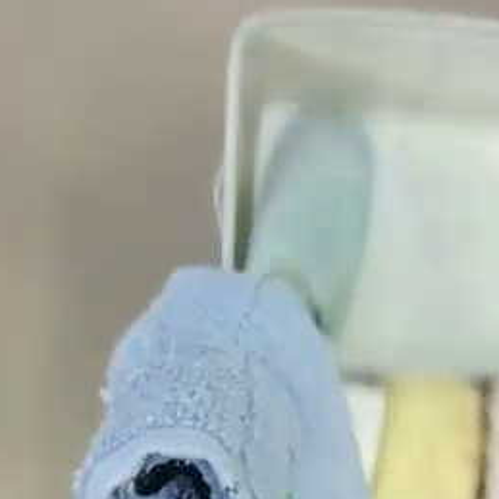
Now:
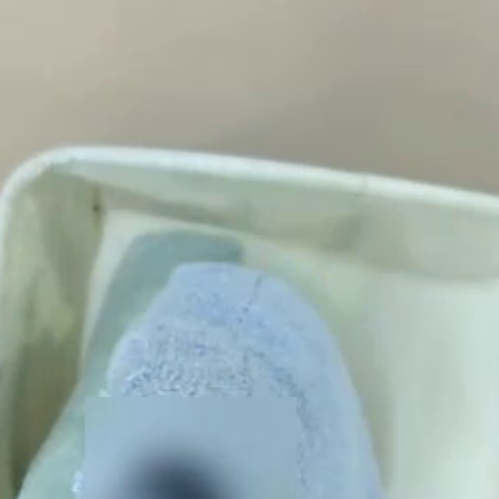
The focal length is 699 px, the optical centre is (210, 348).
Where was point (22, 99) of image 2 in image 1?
[194, 43]
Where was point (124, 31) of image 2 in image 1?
out of view
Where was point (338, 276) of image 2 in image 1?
[423, 134]
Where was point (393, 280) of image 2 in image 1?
[460, 133]
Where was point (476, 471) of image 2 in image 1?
out of view
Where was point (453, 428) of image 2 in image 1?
out of view
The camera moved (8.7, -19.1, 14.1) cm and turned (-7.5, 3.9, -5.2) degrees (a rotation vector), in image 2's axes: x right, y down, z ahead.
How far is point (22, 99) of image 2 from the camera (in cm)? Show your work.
In image 1: (194, 43)
Lens distortion: too large to triangulate
Depth ≈ 38.5 cm
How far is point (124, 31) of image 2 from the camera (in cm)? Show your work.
In image 1: out of view, so can't triangulate
Depth ≈ 37.9 cm
